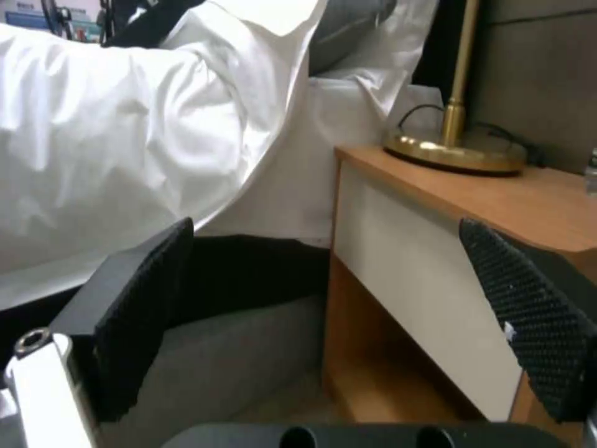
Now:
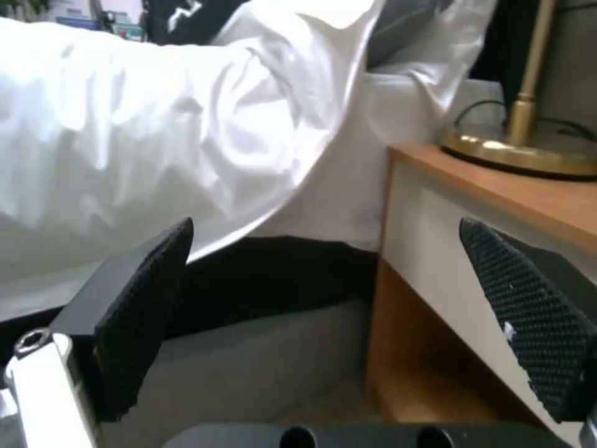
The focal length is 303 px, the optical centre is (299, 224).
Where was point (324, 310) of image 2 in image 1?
[281, 306]
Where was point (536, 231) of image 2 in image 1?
[454, 221]
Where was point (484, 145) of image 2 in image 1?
[420, 146]
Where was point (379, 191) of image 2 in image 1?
[329, 190]
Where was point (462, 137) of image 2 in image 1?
[401, 139]
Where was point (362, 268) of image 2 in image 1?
[316, 264]
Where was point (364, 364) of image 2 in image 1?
[322, 358]
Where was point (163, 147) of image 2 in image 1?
[108, 148]
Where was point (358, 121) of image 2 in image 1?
[306, 123]
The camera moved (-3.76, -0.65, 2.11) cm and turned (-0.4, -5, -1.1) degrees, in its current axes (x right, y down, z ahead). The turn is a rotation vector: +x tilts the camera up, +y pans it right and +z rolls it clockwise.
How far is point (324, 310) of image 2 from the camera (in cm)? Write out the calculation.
In image 1: (281, 306)
Lens distortion: small, but non-square pixels can throw off triangulation
Depth ~ 64.8 cm
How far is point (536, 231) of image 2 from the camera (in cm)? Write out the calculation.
In image 1: (454, 221)
Lens distortion: small
Corrected for the turn = (454, 221) rotated by (0.4, 5, 1.1) degrees = (489, 222)
Parallax in x = 489 - 536 = -47 px
Pixels from centre = 489 - 299 = 190 px
Depth = (focal length * move right - pixels from centre * move ahead) / parallax = (303 * (-3.76) - 190 * 2.11) / (-47) = (-1139.28 - 400.9) / (-47) = -1540.18 / (-47) = 32.8 cm
